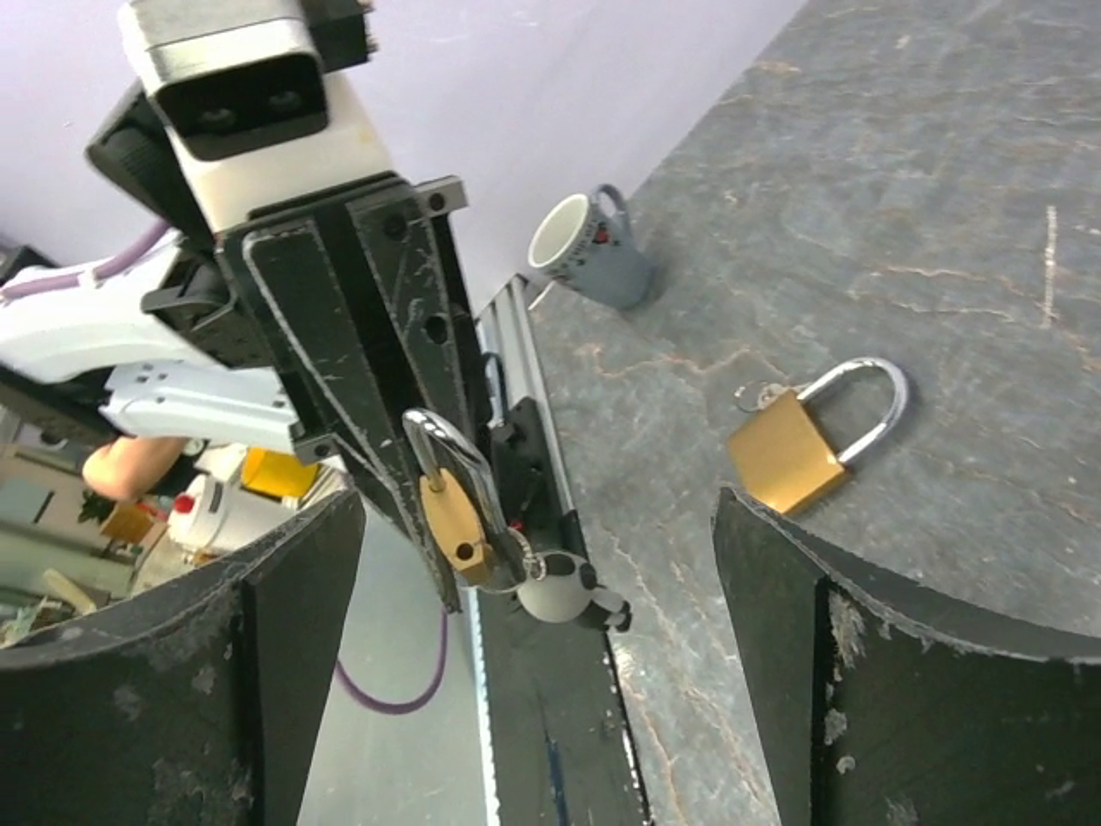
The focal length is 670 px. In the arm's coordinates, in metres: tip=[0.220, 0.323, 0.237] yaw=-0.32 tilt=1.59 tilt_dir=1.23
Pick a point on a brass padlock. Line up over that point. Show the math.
Brass padlock: pixel (785, 460)
Spot straight below the gripper: (951, 724)
Error right in the picture ≈ -0.026 m
Error up in the picture ≈ 0.139 m
Picture right, in the arm's axes = (cos(yaw), sin(yaw)) = (cos(-0.32), sin(-0.32)) = (0.949, -0.315)
Picture up, in the arm's axes = (-sin(yaw), cos(yaw)) = (0.315, 0.949)
Move = error right × picture right + error up × picture up = -0.026 × (0.949, -0.315) + 0.139 × (0.315, 0.949) = (0.019, 0.140) m
Goal = tip + move = (0.220, 0.323) + (0.019, 0.140) = (0.239, 0.463) m
Length of the move = √(0.019² + 0.140²) = 0.141 m
Already lined up (within 0.02 m)? 0.141 ≥ 0.02, so no
